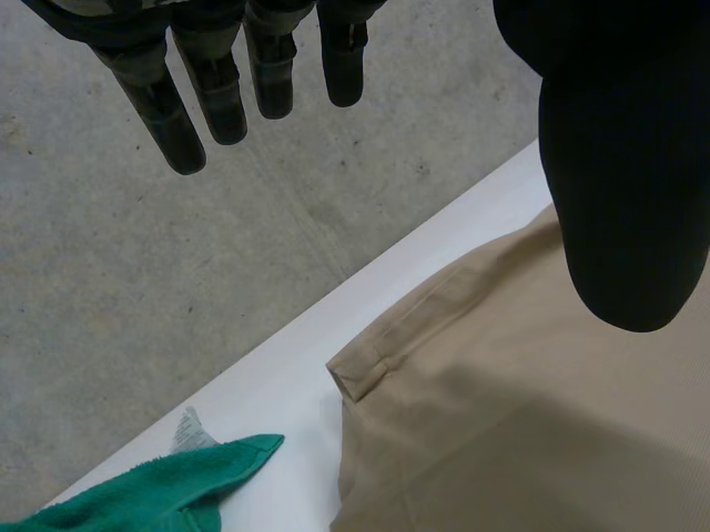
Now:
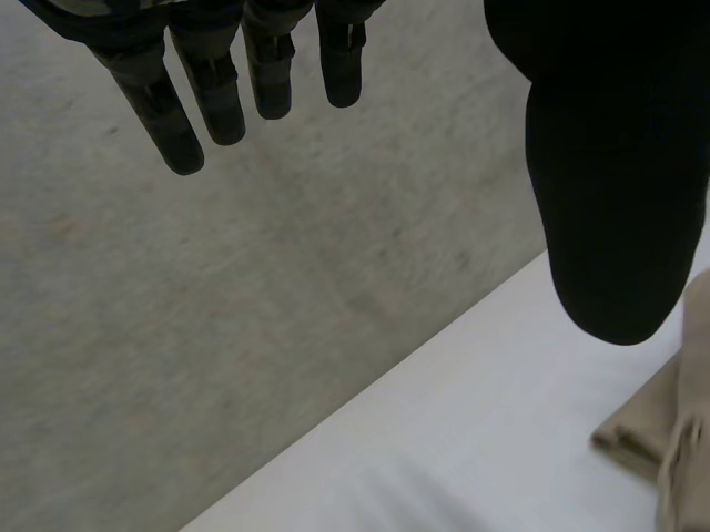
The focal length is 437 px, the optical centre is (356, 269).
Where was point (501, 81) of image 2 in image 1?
out of view
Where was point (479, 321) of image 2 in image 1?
[435, 227]
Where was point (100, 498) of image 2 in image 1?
[72, 396]
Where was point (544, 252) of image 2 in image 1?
[502, 164]
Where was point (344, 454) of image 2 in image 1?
[302, 345]
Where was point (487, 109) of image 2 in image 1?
[449, 15]
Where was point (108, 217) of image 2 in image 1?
[55, 121]
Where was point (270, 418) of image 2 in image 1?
[234, 322]
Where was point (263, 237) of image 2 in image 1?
[220, 145]
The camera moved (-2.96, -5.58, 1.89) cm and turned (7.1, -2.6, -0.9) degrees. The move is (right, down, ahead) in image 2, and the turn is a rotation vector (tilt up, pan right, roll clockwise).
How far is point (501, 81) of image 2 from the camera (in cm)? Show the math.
Same point in image 1: out of view, so can't triangulate
Depth by eye ≈ 75.6 cm
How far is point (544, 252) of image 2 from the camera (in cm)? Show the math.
Same point in image 1: (502, 164)
Lens distortion: small
Corrected for the turn = (502, 164) rotated by (-7.1, 2.6, 0.9) degrees = (522, 221)
Disparity in y = 221 - 252 = -31 px
Pixels from centre = 221 - 269 = -48 px
Depth = (focal length * move down - pixels from centre * move ahead) / disparity = (437 * (-5.58) - (-48) * 1.89) / (-31) = (-2438.46 - (-90.72)) / (-31) = -2347.74 / (-31) = 75.7 cm
